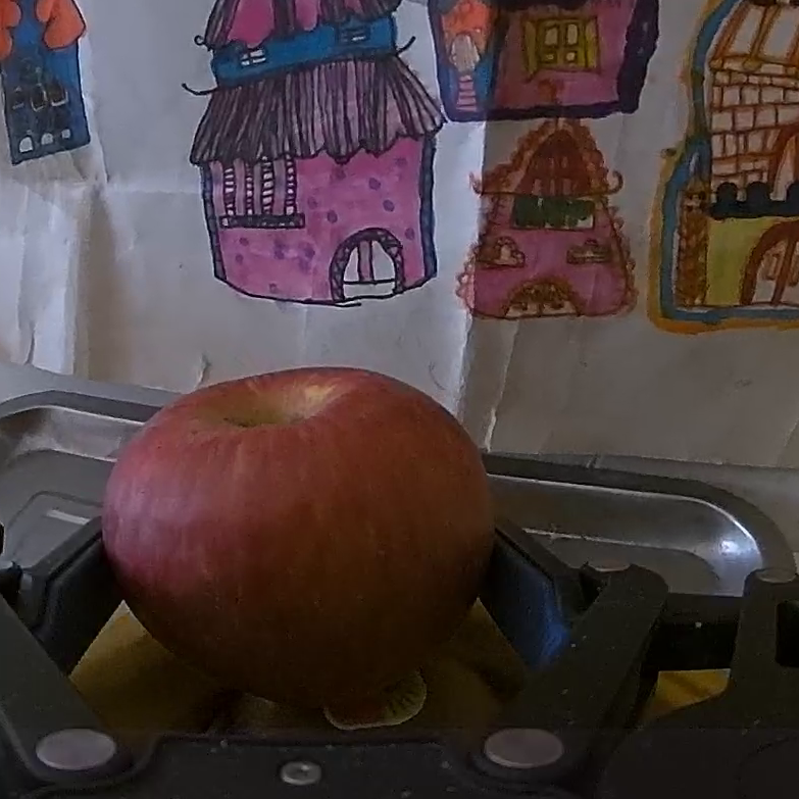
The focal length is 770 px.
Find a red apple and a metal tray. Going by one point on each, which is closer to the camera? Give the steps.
Red apple: pixel (295, 525), depth ≈ 10.5 cm
Metal tray: pixel (35, 460), depth ≈ 28.8 cm
Compare the depths: 10.5 < 28.8
Closer to the camera: red apple
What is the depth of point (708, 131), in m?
0.178
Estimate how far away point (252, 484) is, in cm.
10.8
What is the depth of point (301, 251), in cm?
23.3
